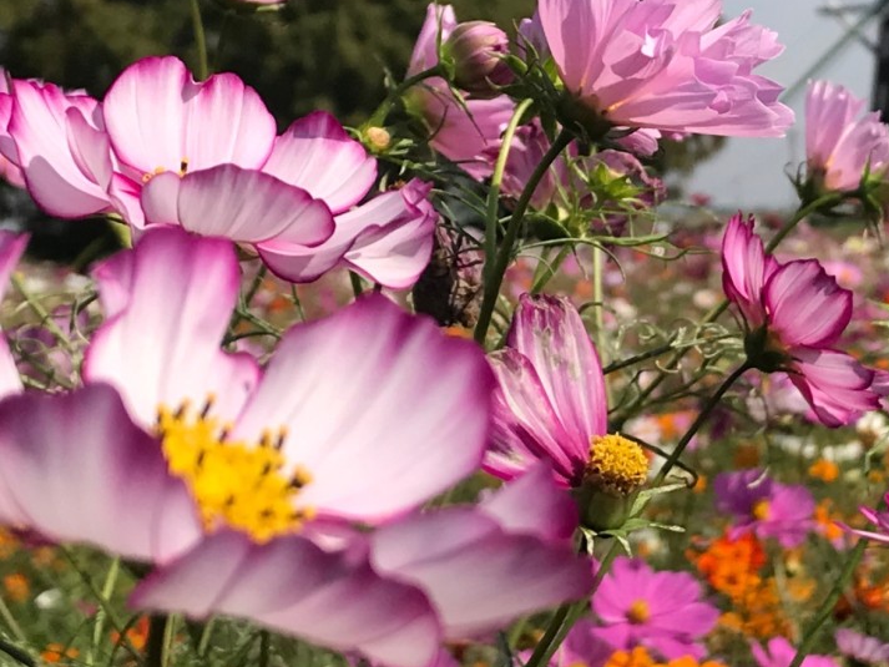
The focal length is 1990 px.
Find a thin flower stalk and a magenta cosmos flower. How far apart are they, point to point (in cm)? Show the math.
Thin flower stalk: pixel (514, 230), depth: about 46.8 cm
Magenta cosmos flower: pixel (648, 40), depth: about 45.4 cm
Offset in the image plane: about 5.4 cm
Depth offset = 46.8 - 45.4 = 1.4 cm
Distance = sqrt(offset in the image plane^2 + depth offset^2) = sqrt(5.4^2 + 1.4^2) = 5.6 cm
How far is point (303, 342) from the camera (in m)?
0.352
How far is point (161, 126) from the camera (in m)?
0.432
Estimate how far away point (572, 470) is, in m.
0.448
